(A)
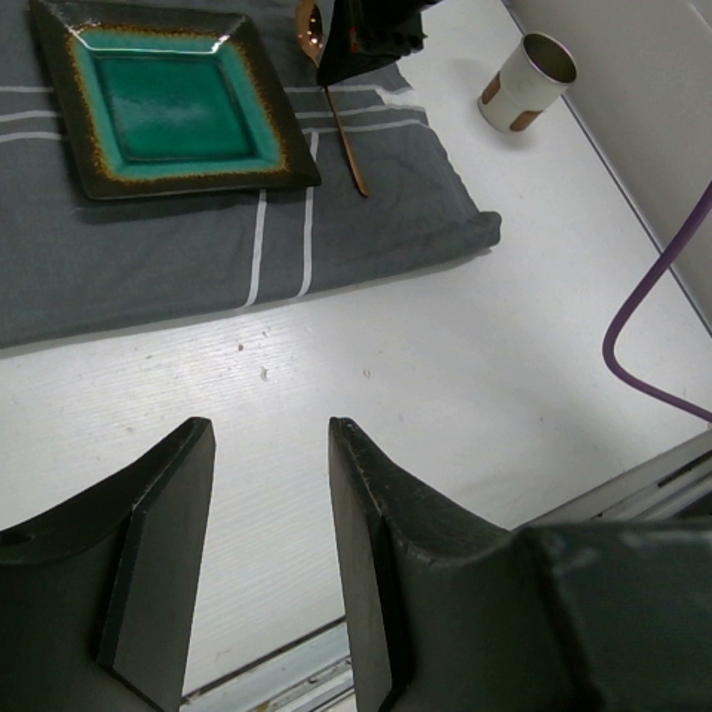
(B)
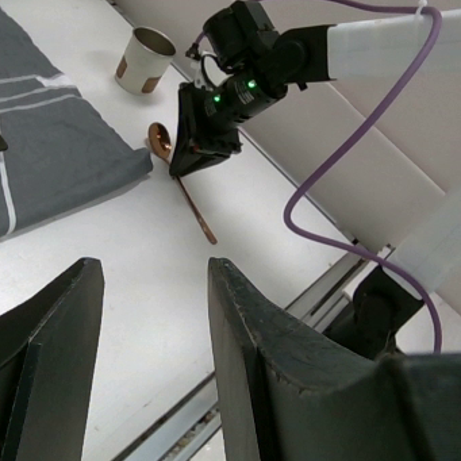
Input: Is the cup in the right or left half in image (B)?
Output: left
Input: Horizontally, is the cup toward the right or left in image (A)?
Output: right
